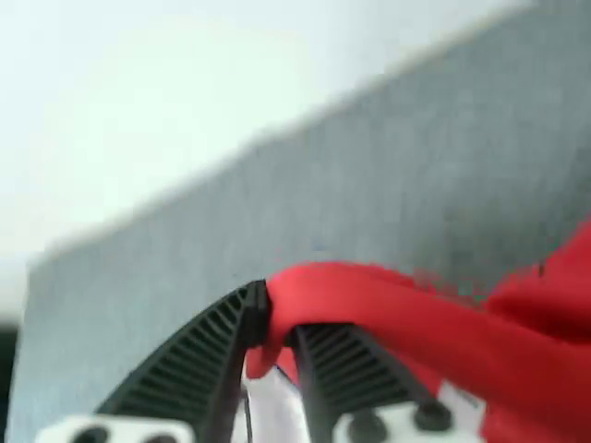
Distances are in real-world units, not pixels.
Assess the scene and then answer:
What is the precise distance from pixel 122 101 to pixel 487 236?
367mm

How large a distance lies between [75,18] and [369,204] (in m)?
0.30

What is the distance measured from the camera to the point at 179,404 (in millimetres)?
81

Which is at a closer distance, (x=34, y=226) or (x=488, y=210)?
(x=488, y=210)

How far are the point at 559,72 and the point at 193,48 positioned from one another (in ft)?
1.10

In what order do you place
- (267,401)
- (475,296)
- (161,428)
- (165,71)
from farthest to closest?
1. (165,71)
2. (475,296)
3. (267,401)
4. (161,428)

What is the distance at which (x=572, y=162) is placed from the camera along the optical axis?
33.5 cm

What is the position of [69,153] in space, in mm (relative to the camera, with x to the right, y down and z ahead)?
(-247, -76, 460)

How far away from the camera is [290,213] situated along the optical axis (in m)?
0.43

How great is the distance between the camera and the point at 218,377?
89 mm

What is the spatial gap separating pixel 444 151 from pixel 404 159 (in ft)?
0.12

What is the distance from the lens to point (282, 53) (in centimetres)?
42.3

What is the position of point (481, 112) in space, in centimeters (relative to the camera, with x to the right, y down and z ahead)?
(17.3, -10.2, 38.8)

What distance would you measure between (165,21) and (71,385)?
1.288 feet

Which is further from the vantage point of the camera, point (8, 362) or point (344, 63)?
point (8, 362)

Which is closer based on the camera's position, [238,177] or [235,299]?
[235,299]

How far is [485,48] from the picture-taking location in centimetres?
41.5

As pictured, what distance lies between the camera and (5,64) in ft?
1.21

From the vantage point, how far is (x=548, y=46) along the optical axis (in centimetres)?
38.6

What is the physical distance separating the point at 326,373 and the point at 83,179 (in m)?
0.48

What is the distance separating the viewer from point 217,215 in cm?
47.7

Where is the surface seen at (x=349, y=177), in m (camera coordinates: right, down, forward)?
(0.056, -0.046, 0.421)

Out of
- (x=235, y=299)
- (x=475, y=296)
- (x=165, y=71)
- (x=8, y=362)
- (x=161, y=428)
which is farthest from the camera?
(x=8, y=362)
